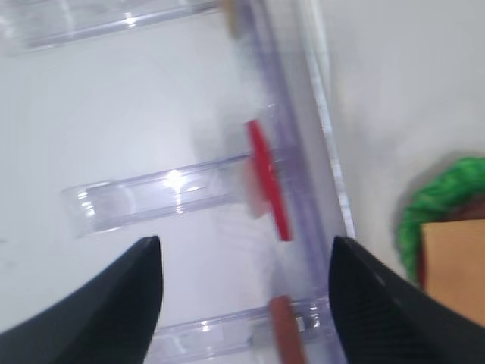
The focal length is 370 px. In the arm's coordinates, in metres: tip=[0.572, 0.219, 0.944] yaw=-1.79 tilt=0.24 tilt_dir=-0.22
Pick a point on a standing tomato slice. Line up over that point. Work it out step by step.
Standing tomato slice: pixel (267, 178)
Going straight down, the gripper lands at: (242, 172)
Error right in the picture ≈ 0.015 m
Error up in the picture ≈ 0.005 m
Picture right, in the arm's axes = (cos(yaw), sin(yaw)) = (cos(-1.79), sin(-1.79)) = (-0.217, -0.976)
Picture up, in the arm's axes = (-sin(yaw), cos(yaw)) = (0.976, -0.217)
Move = error right · picture right + error up · picture up = 0.015 · (-0.217, -0.976) + 0.005 · (0.976, -0.217) = (0.002, -0.016) m
Goal = tip + move = (0.572, 0.219) + (0.002, -0.016) = (0.574, 0.203) m
Distance to move = √(0.002² + (-0.016)²) = 0.016 m
Lined up to begin with (within 0.02 m)? 0.016 < 0.02, so yes
